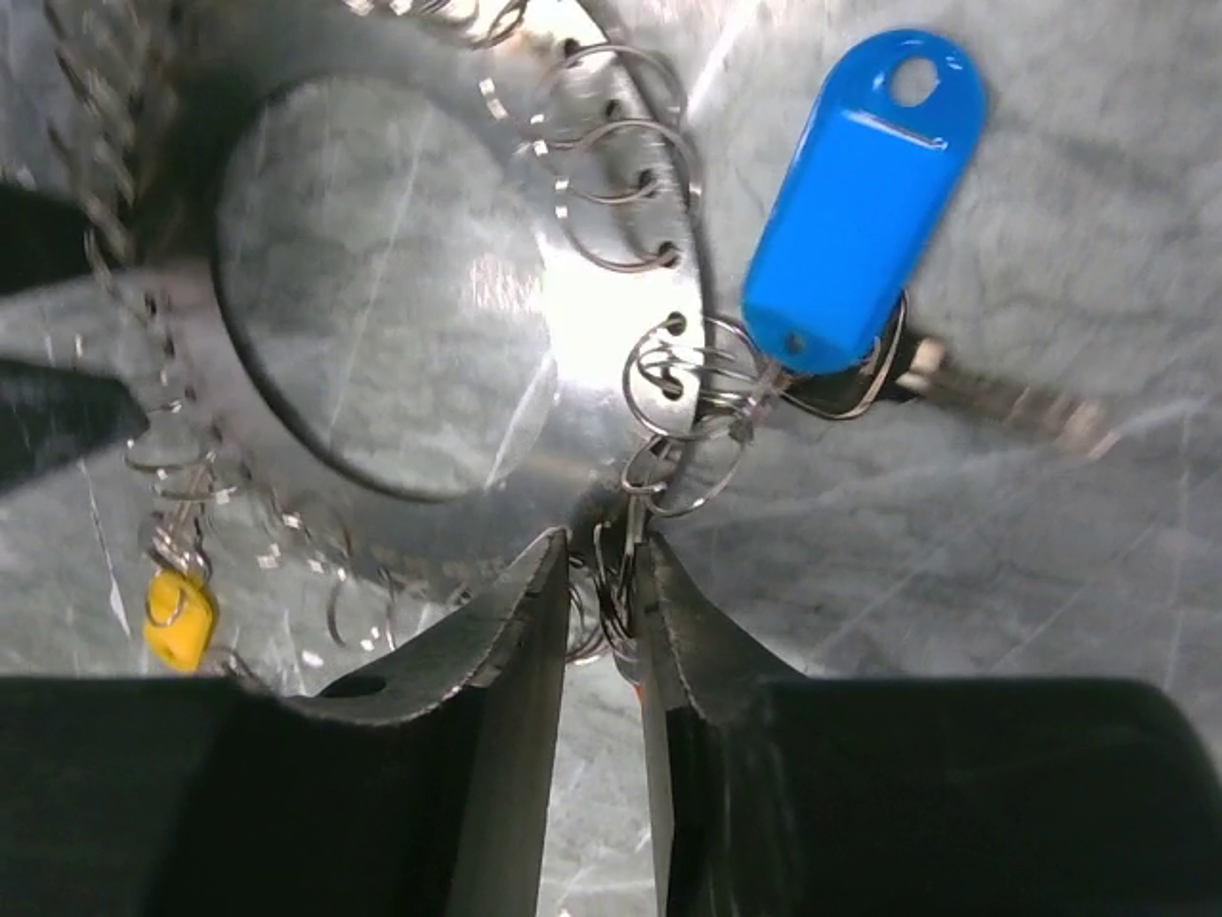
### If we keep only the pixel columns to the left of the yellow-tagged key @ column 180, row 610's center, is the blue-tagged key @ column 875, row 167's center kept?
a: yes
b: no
b

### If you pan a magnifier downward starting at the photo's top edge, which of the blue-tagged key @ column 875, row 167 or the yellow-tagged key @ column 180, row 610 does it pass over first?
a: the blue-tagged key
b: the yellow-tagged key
a

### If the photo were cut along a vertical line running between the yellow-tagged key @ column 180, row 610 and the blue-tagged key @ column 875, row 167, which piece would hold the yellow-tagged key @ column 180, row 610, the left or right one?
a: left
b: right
a

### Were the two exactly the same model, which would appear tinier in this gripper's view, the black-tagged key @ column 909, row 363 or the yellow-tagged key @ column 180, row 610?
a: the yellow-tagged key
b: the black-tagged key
a

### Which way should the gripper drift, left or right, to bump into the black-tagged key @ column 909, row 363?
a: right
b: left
a

